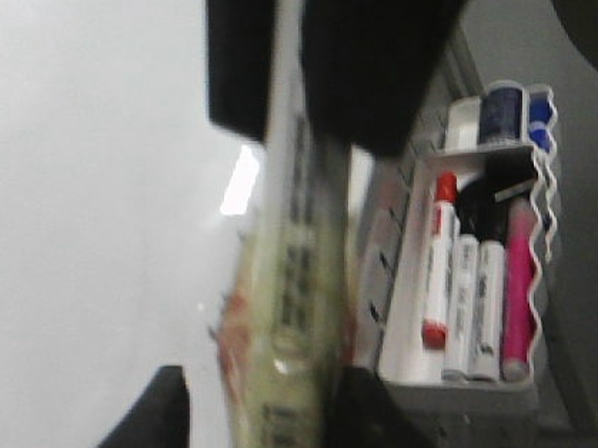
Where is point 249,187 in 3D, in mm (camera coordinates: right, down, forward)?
(-20, -15, 281)

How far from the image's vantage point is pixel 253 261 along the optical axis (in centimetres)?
12.1

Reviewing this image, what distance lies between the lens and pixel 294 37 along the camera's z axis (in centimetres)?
11.4

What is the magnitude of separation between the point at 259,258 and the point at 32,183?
0.15 m

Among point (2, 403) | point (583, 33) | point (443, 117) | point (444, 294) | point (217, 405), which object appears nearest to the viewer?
point (2, 403)

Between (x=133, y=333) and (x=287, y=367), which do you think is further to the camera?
(x=133, y=333)

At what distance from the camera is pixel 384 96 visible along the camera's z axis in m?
0.11

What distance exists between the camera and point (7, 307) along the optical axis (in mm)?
213

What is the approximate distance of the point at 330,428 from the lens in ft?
0.37

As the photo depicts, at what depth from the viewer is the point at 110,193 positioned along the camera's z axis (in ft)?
0.83

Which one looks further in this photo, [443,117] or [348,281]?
[443,117]

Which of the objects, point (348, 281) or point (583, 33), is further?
point (583, 33)

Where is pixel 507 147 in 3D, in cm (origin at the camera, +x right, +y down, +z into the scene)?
(14.5, -5.3, 50.1)

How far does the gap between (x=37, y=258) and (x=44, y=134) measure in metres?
0.05

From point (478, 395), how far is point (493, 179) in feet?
0.57

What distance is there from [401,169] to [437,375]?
0.16m

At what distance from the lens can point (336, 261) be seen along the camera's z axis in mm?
115

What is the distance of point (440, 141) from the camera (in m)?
0.58

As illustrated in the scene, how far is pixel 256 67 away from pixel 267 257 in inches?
1.31

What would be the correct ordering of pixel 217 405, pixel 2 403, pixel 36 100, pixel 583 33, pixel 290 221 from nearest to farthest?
pixel 290 221
pixel 2 403
pixel 217 405
pixel 36 100
pixel 583 33

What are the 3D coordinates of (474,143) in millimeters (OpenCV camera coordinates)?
(140, -64, 571)

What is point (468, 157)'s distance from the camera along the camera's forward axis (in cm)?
51.6

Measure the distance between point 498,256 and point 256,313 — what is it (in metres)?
0.35
